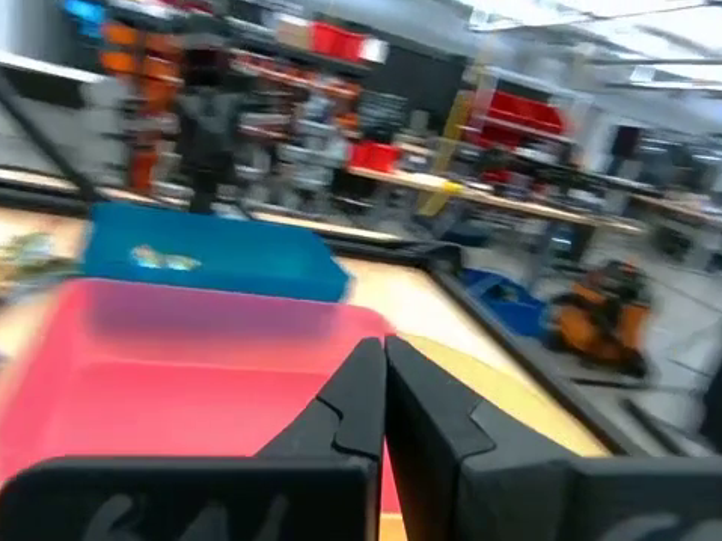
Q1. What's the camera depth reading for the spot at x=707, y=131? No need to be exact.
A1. 15 ft.

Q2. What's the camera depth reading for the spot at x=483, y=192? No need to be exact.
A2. 8 ft.

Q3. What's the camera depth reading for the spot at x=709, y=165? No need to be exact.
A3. 15 ft.

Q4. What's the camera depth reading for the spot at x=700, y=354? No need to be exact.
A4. 10 ft.

